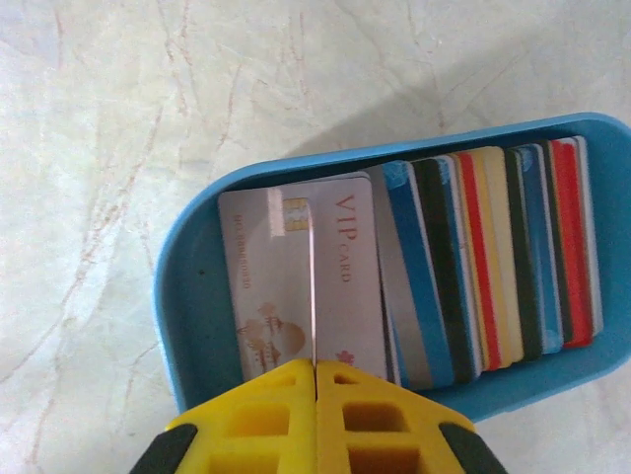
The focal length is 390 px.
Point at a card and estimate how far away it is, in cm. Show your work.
Location: (397, 172)
Edges: (395, 161), (446, 385)
Size in pixels = sqrt((446 - 395)^2 + (385 - 161)^2) = 230 px
Actual size: about 8.6 cm
Depth = focal length * actual size / size in pixels = 390 * 8.6 / 230 = 14.6 cm
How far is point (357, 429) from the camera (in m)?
0.073
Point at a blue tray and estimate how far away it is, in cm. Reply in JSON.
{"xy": [191, 291], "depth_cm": 14.1}
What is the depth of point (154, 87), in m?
0.138
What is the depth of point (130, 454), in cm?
14.6
